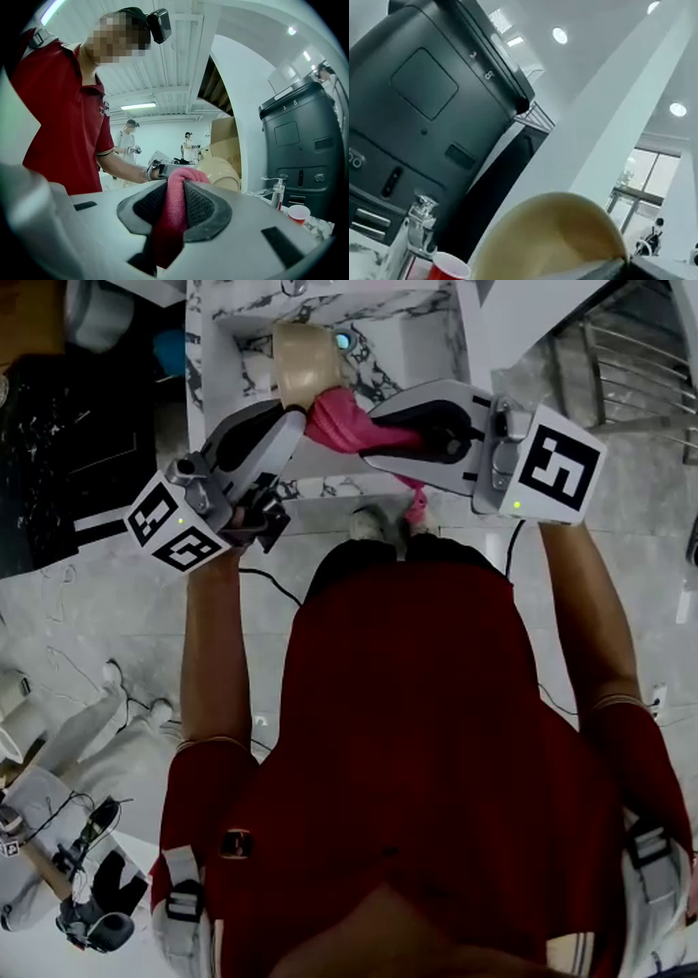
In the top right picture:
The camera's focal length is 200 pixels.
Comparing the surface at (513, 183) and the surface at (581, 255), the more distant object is the surface at (513, 183).
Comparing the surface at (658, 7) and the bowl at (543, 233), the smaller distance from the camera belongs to the bowl at (543, 233).
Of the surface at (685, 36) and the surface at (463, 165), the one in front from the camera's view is the surface at (463, 165).
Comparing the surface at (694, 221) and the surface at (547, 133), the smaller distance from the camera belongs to the surface at (547, 133).
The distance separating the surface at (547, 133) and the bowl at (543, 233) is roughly 864 millimetres.
